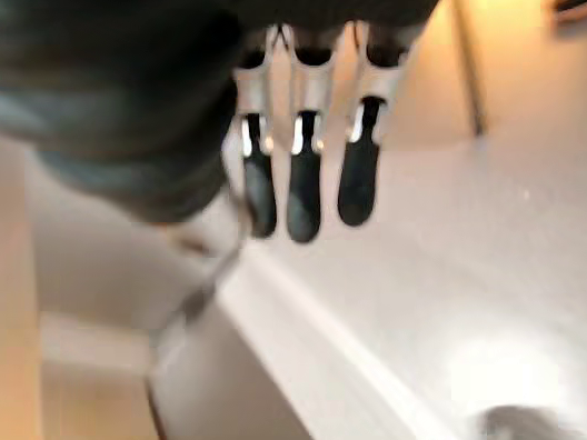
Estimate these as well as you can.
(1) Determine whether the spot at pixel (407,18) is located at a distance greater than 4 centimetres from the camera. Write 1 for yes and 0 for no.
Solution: 1
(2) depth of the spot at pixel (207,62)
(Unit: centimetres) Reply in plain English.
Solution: 7.0 centimetres.
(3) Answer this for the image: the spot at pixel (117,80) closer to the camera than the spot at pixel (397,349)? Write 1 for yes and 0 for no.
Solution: 1
